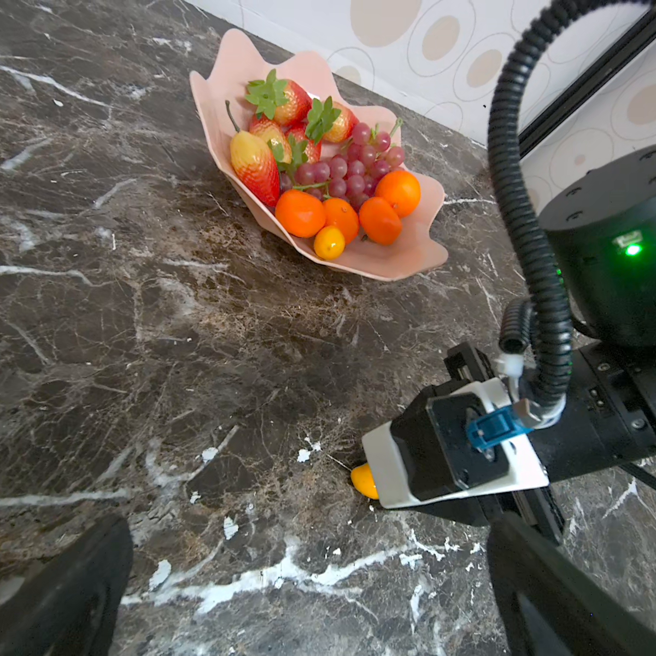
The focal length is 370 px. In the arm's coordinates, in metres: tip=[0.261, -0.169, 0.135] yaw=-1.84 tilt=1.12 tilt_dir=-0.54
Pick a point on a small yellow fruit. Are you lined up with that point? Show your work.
Small yellow fruit: at (328, 242)
Going straight down, the gripper lands at: (180, 563)
Gap right in the picture ≈ 0.071 m
Gap up in the picture ≈ 0.208 m
Picture right, in the arm's axes = (cos(yaw), sin(yaw)) = (cos(-1.84), sin(-1.84)) = (-0.266, -0.964)
Picture up, in the arm's axes = (-sin(yaw), cos(yaw)) = (0.964, -0.266)
Move = gap right × picture right + gap up × picture up = 0.071 × (-0.266, -0.964) + 0.208 × (0.964, -0.266) = (0.182, -0.124) m
New position = tip + move = (0.261, -0.169) + (0.182, -0.124) = (0.443, -0.293) m
Distance to move = √(0.182² + (-0.124)²) = 0.220 m
Lined up (within 0.02 m)? 0.220 ≥ 0.02, so no
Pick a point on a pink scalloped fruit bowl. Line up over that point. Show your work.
Pink scalloped fruit bowl: at (241, 62)
Going straight down, the gripper lands at: (180, 563)
Gap right in the picture ≈ -0.026 m, ignoring height (the point only appears right of the landing spot because of the viewpoint)
Gap up in the picture ≈ 0.342 m
Picture right, in the arm's axes = (cos(yaw), sin(yaw)) = (cos(-1.84), sin(-1.84)) = (-0.266, -0.964)
Picture up, in the arm's axes = (-sin(yaw), cos(yaw)) = (0.964, -0.266)
Move = gap right × picture right + gap up × picture up = -0.026 × (-0.266, -0.964) + 0.342 × (0.964, -0.266) = (0.337, -0.066) m
New position = tip + move = (0.261, -0.169) + (0.337, -0.066) = (0.598, -0.235) m
Distance to move = √(0.337² + (-0.066)²) = 0.343 m
Lined up already (within 0.02 m)? 0.343 ≥ 0.02, so no
